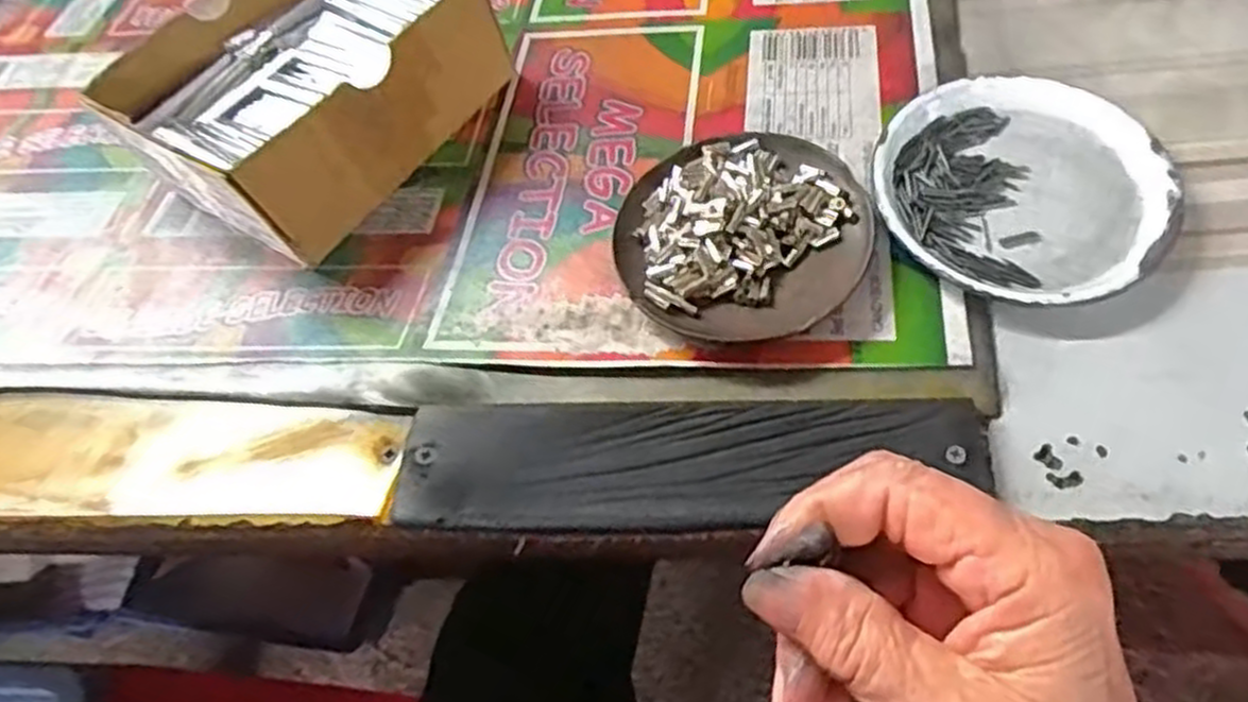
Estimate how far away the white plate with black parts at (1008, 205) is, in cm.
38.9
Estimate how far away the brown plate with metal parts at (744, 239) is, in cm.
37.7
